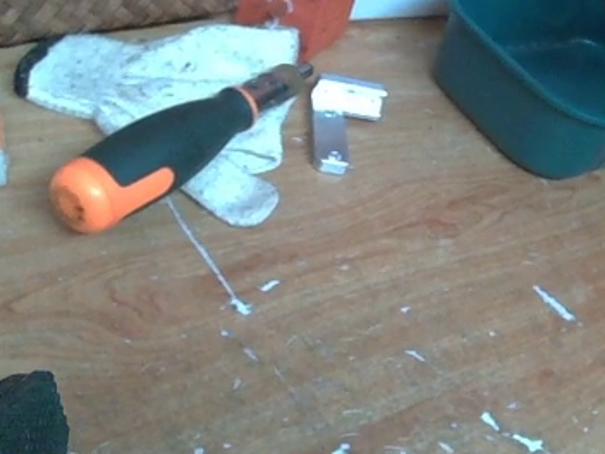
Need depth of the table at (506, 313) from the camera. Measure in centimeters.
Around 35.0 centimetres.
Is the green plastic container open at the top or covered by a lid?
Open at the top
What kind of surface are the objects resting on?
A wood-grain surface
For the log: distance between point (446, 255) and the orange-handled screwdriver at (162, 157) in centimeters?
About 16.0 centimetres, straight-line.
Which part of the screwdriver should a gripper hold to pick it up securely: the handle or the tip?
Handle
